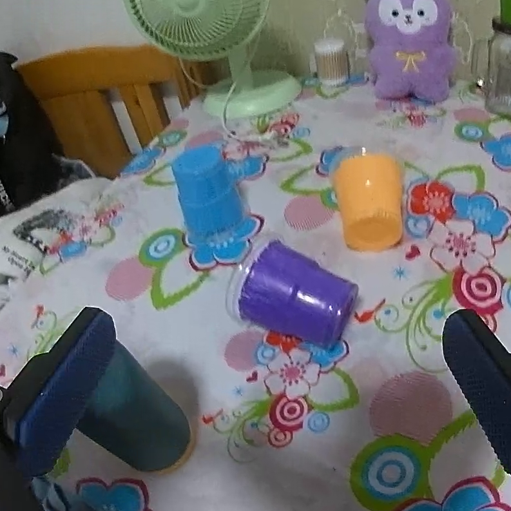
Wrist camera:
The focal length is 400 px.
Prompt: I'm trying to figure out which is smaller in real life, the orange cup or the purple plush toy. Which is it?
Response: the orange cup

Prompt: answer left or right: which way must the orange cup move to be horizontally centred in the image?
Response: left

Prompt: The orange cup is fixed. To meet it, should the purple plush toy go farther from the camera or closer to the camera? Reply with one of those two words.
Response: closer

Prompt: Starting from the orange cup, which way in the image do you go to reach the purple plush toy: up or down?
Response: up

